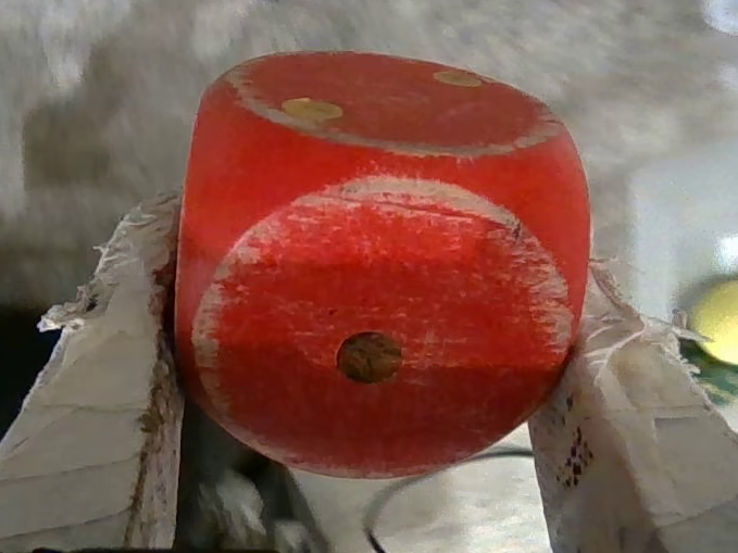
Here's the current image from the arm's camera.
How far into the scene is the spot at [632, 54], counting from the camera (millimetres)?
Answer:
457
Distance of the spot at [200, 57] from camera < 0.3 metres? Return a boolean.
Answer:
false
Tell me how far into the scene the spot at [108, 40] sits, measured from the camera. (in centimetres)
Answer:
39.9
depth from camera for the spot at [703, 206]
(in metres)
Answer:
0.540
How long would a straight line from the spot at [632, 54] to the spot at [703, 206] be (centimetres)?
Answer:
14.5
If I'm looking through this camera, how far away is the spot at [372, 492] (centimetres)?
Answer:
70.1
